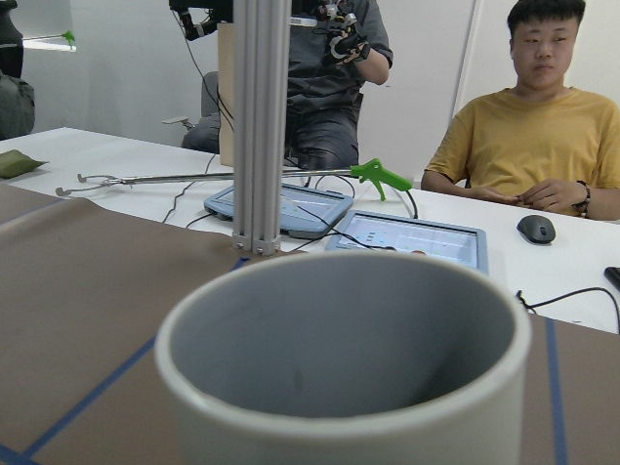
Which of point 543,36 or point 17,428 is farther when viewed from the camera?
point 543,36

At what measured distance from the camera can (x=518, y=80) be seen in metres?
1.381

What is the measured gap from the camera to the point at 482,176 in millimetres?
1406

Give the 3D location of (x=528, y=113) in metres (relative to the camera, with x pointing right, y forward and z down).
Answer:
(0.666, 1.373, -0.362)

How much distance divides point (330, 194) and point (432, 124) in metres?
1.454

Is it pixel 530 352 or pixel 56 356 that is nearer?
pixel 56 356

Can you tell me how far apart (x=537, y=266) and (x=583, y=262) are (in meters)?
0.115

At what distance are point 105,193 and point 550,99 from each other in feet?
4.257

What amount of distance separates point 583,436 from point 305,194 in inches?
31.13

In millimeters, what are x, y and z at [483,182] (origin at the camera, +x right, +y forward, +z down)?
(539, 1399, -156)

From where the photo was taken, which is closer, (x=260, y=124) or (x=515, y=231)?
(x=260, y=124)

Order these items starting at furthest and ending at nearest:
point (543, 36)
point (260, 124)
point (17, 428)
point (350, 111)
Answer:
point (350, 111)
point (543, 36)
point (260, 124)
point (17, 428)

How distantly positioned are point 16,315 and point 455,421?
52.9cm

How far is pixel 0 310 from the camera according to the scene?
507mm

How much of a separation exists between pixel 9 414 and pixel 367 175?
0.889 m

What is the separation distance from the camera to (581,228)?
43.08 inches

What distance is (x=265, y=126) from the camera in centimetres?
58.3

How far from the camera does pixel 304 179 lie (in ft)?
4.034

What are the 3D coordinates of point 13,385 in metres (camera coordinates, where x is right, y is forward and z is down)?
(-0.270, 0.409, 0.139)

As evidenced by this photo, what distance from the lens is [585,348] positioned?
0.513 meters

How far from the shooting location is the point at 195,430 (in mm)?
125

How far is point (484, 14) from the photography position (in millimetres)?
2085

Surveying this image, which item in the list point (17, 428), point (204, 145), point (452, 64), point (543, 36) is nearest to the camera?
point (17, 428)
